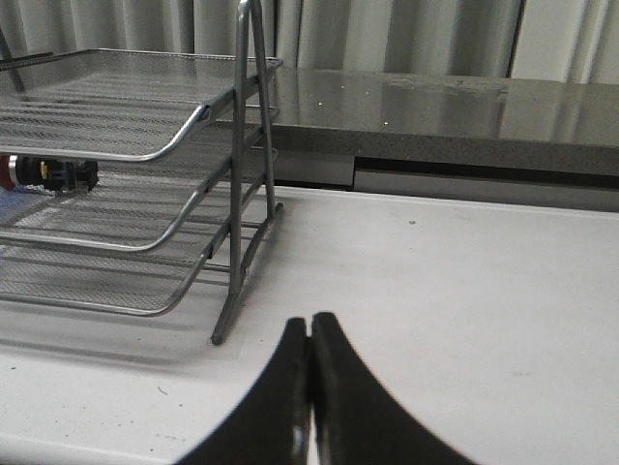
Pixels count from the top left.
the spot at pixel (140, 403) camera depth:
33.8 cm
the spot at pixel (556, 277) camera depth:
51.1 cm
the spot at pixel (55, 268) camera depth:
49.0 cm
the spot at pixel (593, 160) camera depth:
62.8 cm
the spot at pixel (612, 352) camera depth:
40.3 cm
